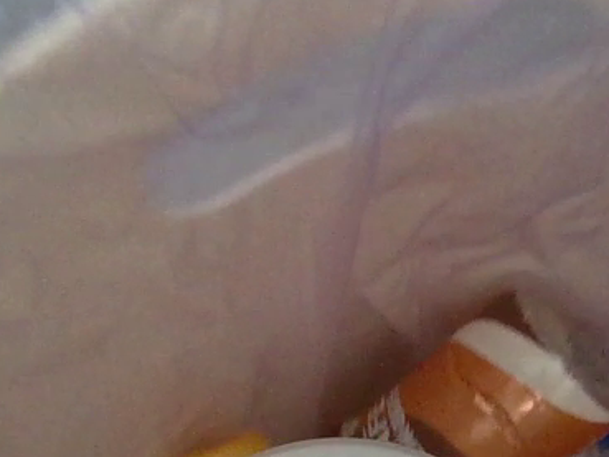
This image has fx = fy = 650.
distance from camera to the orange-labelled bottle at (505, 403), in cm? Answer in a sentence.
The orange-labelled bottle at (505, 403) lies at roughly 19.7 cm from the camera.

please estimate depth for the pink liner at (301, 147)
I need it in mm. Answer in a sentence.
The pink liner at (301, 147) sits 130 mm from the camera.

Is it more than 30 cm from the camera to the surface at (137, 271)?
no

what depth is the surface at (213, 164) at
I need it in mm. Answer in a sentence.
The surface at (213, 164) is at a depth of 122 mm.

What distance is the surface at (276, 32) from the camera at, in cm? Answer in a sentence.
The range from the camera to the surface at (276, 32) is 10.2 cm.

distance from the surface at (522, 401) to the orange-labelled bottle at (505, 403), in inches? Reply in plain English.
Straight-line distance, the surface at (522, 401) to the orange-labelled bottle at (505, 403): 0.2 in.

